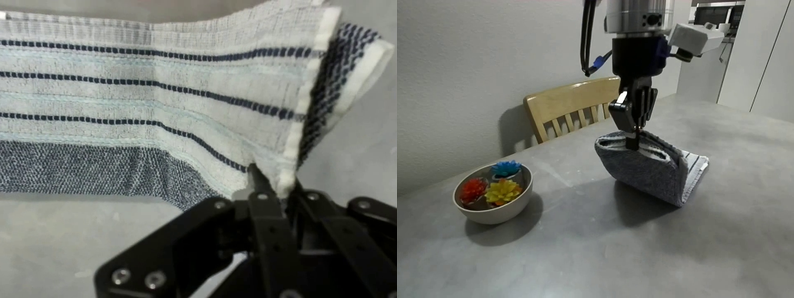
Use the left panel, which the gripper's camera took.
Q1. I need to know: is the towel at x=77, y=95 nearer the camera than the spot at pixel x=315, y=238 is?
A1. Nope

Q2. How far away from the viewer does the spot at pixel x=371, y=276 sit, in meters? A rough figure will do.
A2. Around 0.07 m

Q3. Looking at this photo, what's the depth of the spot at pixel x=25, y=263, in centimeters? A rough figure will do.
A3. Around 37 cm

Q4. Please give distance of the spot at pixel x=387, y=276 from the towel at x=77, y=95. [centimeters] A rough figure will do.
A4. Around 29 cm

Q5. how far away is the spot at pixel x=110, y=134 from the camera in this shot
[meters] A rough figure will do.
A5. Around 0.31 m

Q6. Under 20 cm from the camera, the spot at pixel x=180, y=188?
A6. Nope

